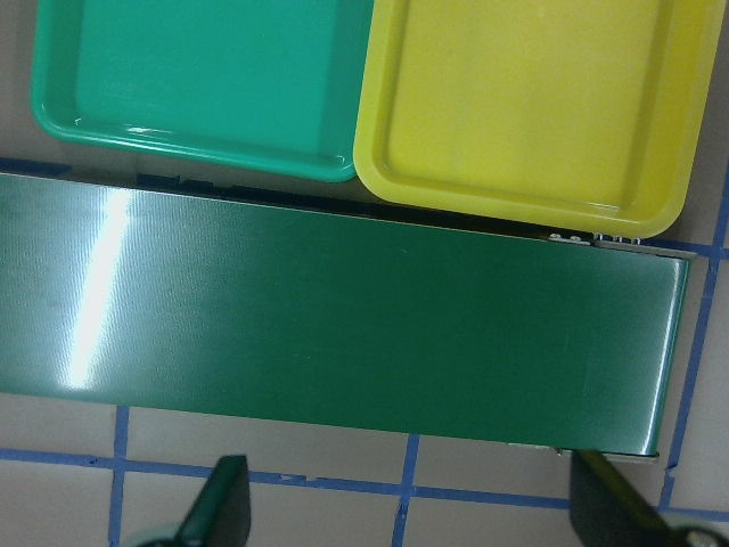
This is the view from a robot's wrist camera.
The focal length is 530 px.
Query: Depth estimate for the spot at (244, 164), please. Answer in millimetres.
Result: I'd say 394 millimetres.
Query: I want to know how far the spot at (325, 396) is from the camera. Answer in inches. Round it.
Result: Approximately 15 inches.
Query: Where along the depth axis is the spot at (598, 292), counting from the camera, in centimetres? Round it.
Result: It's roughly 38 centimetres from the lens.
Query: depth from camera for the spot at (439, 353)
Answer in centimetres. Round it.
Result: 38 centimetres or so.
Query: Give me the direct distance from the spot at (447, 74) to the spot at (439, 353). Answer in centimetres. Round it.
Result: It's about 22 centimetres.
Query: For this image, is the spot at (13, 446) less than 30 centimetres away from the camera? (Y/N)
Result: N
